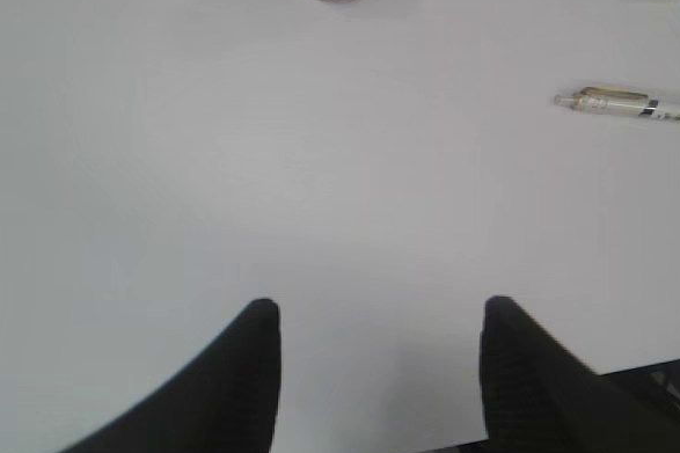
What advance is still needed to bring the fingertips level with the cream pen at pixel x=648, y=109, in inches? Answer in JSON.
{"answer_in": 10.1}
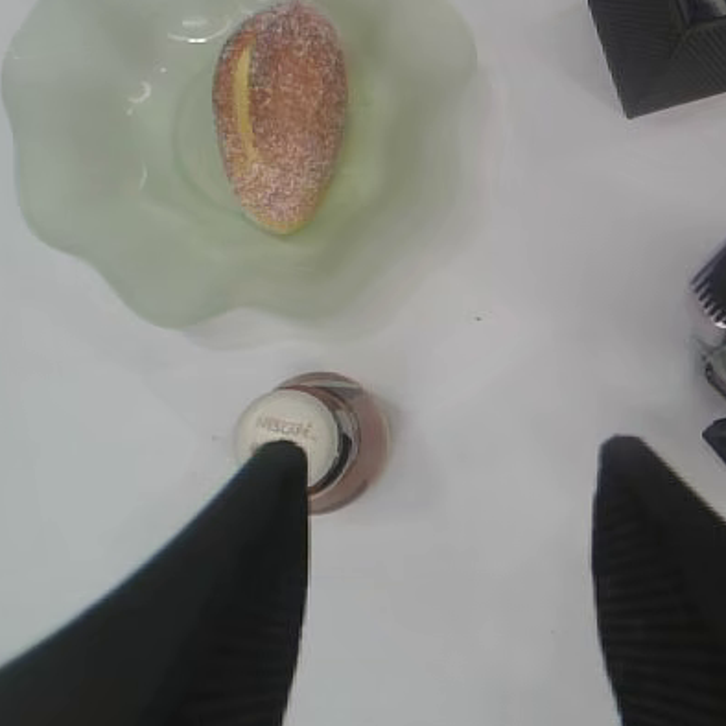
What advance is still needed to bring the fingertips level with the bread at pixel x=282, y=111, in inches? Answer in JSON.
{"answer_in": 12.1}
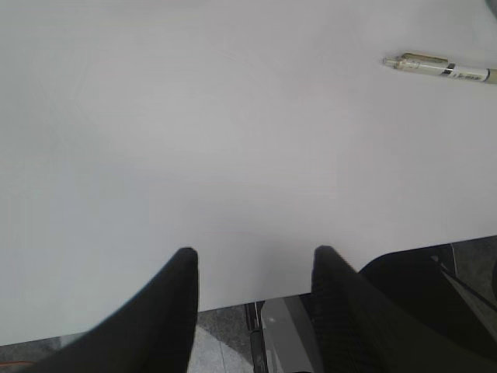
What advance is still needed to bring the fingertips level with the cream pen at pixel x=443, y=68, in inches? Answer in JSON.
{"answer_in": 10.1}
